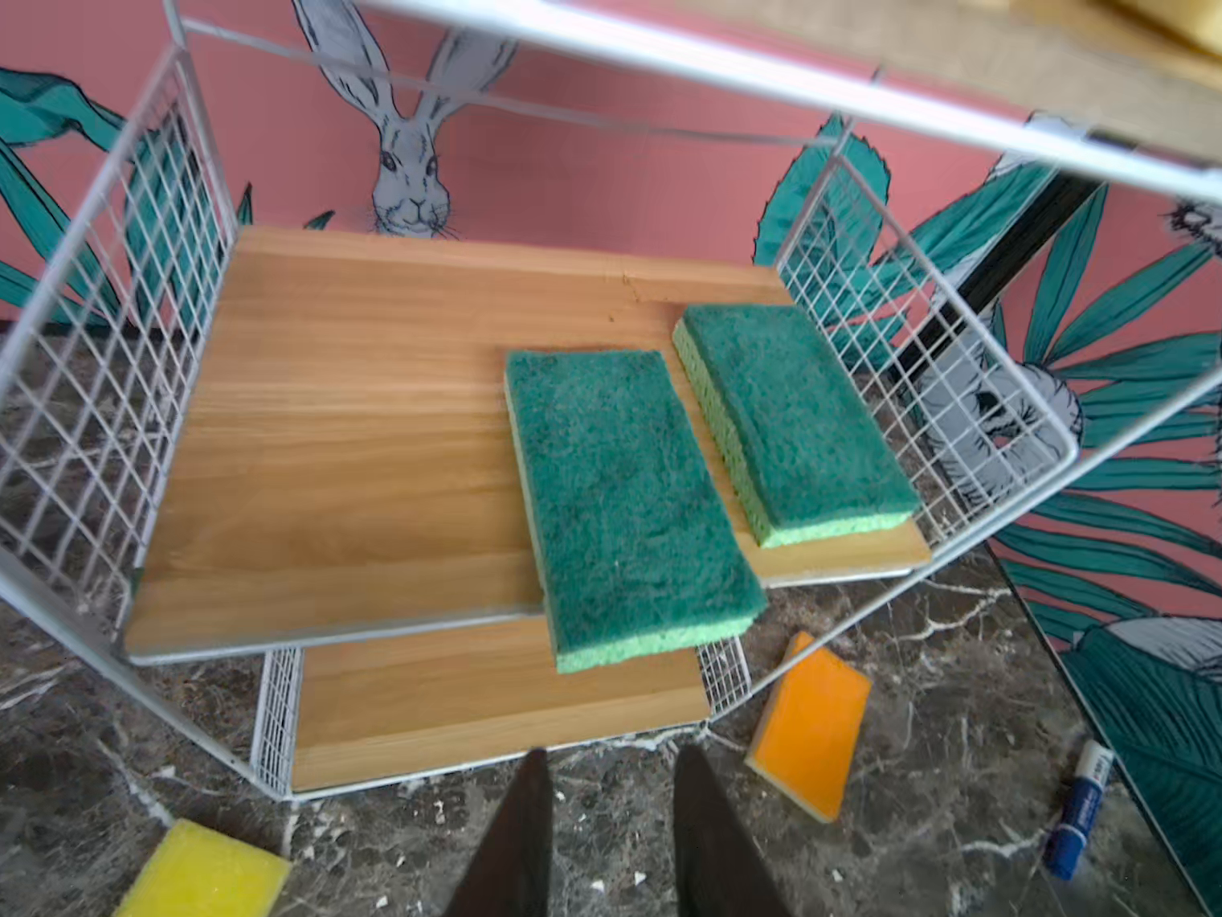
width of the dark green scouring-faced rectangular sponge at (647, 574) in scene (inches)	2.8
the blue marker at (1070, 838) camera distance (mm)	434
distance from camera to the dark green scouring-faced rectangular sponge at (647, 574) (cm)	18.0
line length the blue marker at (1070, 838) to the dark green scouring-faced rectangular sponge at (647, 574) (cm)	50.3
